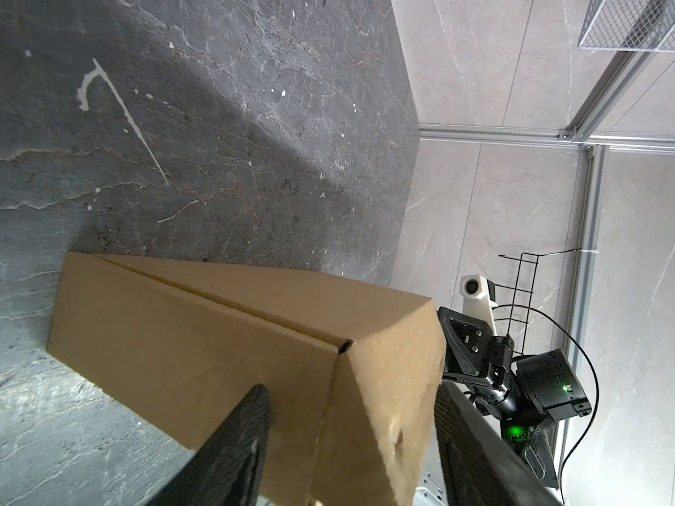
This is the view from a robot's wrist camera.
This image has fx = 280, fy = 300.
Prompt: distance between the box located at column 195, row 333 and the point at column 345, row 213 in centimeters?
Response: 36.4

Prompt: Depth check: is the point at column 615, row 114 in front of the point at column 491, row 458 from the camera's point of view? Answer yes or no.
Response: No

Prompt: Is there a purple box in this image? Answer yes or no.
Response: No

